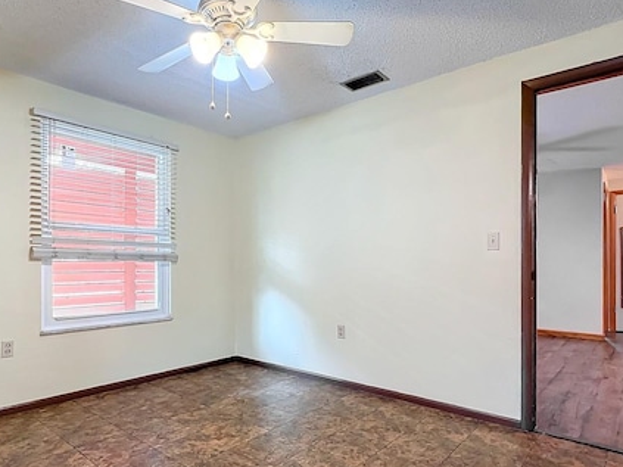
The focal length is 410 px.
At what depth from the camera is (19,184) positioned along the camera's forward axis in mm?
2632

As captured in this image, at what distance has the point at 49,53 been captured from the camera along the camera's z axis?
95.6 inches

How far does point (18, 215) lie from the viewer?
2608 mm

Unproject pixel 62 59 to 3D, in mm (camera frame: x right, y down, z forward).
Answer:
(-1576, -1089, 2505)

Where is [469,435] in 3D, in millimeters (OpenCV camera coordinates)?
(906, 1188, 2435)

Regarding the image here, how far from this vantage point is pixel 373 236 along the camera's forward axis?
328 cm

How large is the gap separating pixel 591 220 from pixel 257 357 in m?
4.97

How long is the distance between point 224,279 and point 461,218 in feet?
7.50

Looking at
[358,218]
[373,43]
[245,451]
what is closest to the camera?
[245,451]

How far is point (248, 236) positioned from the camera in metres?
4.08

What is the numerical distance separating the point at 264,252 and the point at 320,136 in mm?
1190

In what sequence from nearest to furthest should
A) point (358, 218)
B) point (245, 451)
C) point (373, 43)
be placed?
point (245, 451), point (373, 43), point (358, 218)

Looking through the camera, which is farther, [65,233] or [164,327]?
[164,327]

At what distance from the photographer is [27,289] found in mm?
2612

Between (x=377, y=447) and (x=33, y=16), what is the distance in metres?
2.93

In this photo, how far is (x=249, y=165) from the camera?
4129mm

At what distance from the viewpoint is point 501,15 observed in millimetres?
2347

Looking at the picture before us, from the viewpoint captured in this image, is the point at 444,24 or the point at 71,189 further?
the point at 71,189

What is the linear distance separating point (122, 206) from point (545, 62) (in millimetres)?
3082

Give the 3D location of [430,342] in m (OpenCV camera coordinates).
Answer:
(0.82, 0.78, 2.94)

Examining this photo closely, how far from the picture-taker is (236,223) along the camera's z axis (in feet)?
13.7

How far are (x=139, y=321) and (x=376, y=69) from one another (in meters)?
2.64

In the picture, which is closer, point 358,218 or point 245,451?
point 245,451
